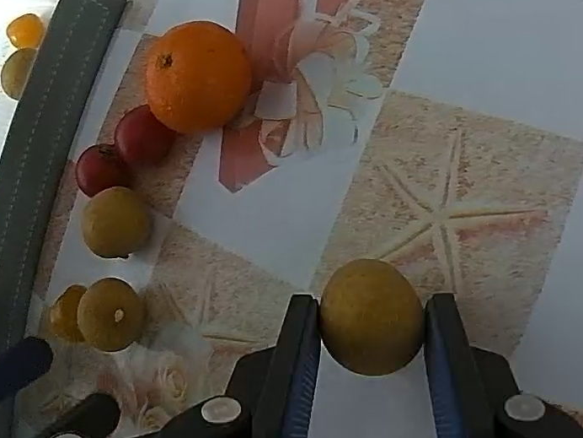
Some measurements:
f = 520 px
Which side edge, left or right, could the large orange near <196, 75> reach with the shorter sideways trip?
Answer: left
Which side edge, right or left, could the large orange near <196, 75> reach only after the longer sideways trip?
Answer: right
